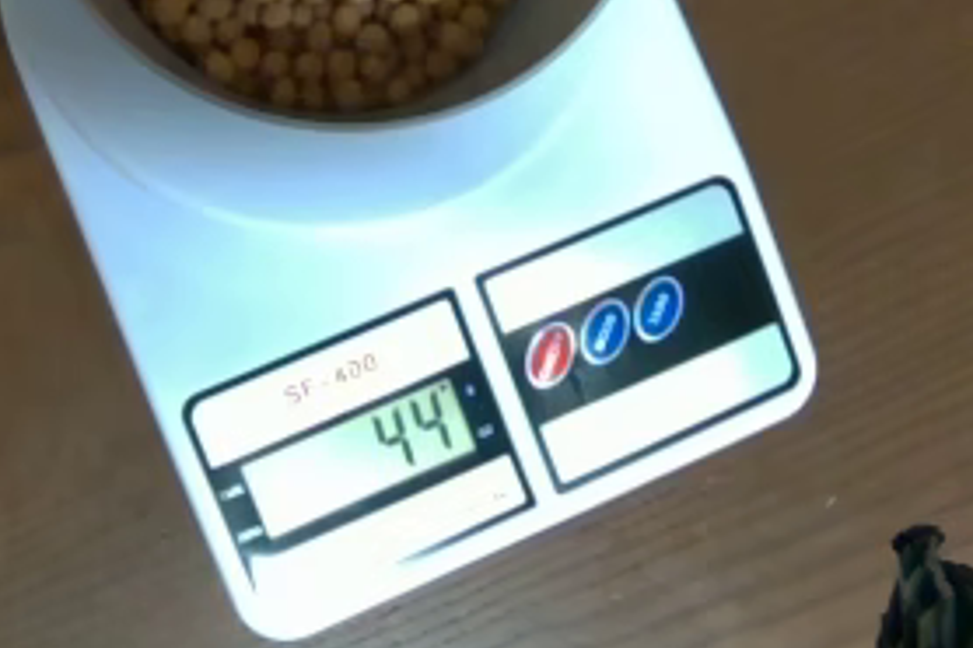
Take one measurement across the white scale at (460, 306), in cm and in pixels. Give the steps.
Actual size ~ 15.0 cm
Edge pixels: (95, 264), (684, 31)
Size in pixels = sqrt((684 - 95)**2 + (264 - 31)**2) = 633 px
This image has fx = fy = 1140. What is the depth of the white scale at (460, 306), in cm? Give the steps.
Depth = focal length * actual size / size in pixels = 1140 * 15.0 / 633 = 27.0 cm
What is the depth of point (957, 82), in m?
0.308
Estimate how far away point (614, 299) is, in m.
0.271
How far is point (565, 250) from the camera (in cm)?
26.9
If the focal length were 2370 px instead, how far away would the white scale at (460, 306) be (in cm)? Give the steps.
Depth = focal length * actual size / size in pixels = 2370 * 15.0 / 633 = 56.2 cm
